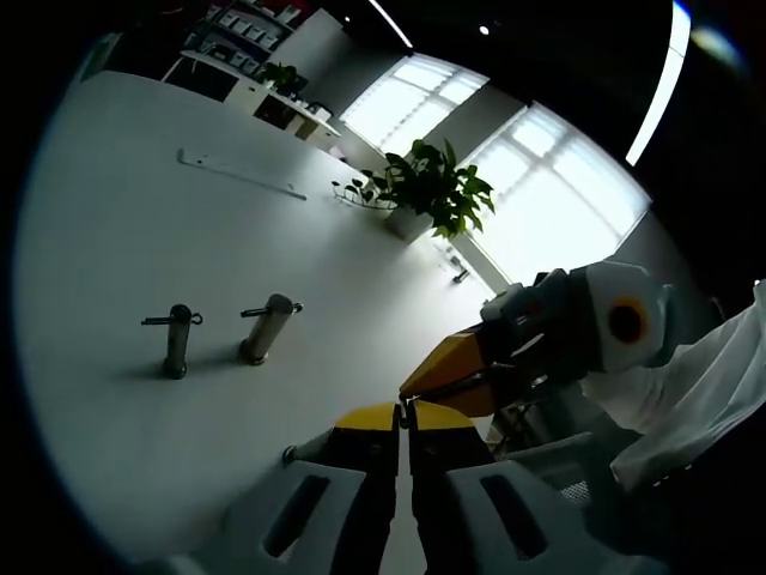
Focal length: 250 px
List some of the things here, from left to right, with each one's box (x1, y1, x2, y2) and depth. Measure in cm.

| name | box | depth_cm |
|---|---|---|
| small black object | [281, 446, 297, 466] | 14.1 |
| window blind | [341, 55, 487, 155] | 285.0 |
| green potted plant | [344, 139, 494, 242] | 74.7 |
| window blind | [464, 104, 650, 284] | 201.1 |

